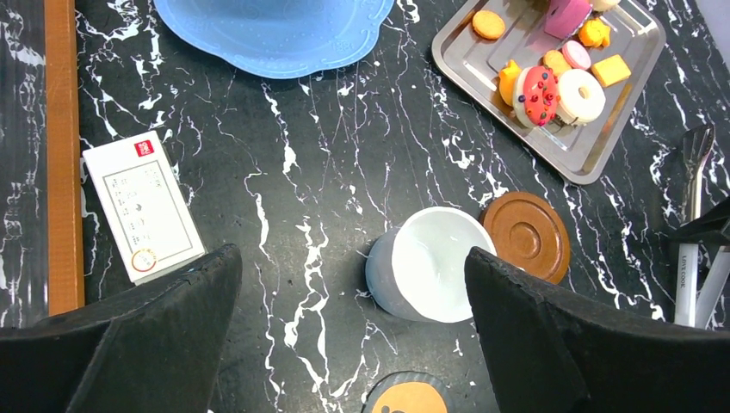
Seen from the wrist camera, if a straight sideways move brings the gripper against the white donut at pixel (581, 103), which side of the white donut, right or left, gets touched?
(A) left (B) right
A

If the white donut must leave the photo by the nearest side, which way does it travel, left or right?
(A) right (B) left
A

